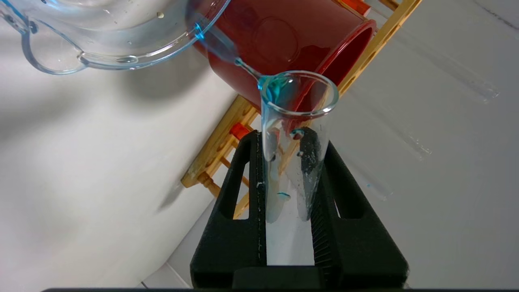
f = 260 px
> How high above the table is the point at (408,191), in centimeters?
26.8 centimetres.
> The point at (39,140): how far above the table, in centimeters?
0.0 centimetres.
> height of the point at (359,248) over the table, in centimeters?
15.0 centimetres.
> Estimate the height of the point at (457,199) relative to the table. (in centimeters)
32.9 centimetres.
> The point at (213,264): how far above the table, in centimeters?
11.0 centimetres.
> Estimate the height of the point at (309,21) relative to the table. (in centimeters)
6.8 centimetres.
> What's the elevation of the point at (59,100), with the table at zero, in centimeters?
0.0 centimetres.
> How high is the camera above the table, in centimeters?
11.3 centimetres.
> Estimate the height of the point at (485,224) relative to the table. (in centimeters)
38.4 centimetres.
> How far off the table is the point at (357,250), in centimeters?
14.9 centimetres.
